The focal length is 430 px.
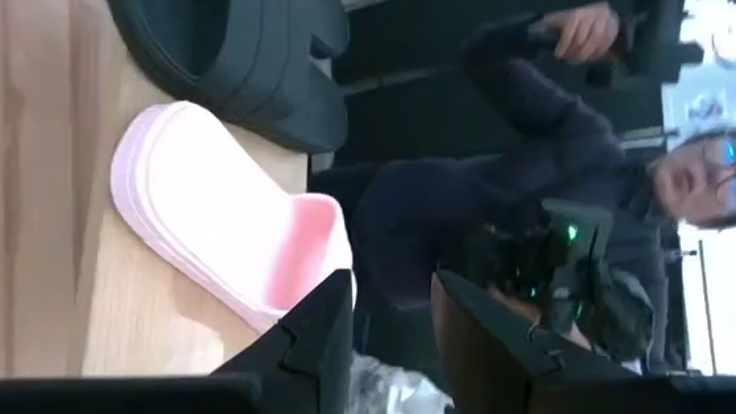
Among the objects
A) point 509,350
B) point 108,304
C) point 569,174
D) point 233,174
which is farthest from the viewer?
point 569,174

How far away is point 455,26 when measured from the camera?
7.689ft

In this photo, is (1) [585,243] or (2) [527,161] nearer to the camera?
(1) [585,243]

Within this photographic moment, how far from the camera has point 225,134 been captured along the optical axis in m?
0.27

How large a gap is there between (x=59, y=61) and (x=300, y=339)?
15.82 inches

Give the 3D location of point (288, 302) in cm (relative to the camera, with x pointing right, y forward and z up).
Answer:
(-5.6, 29.7, -6.8)

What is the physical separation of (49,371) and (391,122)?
2244 millimetres

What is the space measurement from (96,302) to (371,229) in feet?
2.23

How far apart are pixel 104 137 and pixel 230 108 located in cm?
8.1

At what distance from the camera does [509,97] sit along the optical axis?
77.3cm

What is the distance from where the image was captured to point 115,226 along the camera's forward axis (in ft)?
0.70

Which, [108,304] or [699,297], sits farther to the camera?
[699,297]

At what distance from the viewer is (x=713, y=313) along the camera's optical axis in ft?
7.13

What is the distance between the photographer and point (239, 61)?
0.26 meters

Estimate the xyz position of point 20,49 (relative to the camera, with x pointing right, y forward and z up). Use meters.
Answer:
(-0.269, 0.322, 0.122)

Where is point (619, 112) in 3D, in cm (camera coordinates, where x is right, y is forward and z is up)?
(123.0, 210.6, 46.3)

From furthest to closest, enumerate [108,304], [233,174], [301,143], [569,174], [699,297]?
1. [699,297]
2. [569,174]
3. [301,143]
4. [233,174]
5. [108,304]

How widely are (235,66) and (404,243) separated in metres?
0.62

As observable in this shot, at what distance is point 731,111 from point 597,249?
2.92 meters

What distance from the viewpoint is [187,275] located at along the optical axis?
26.3 cm

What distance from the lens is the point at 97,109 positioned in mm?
377

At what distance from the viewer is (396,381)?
129.4 cm

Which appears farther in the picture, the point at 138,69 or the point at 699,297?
the point at 699,297
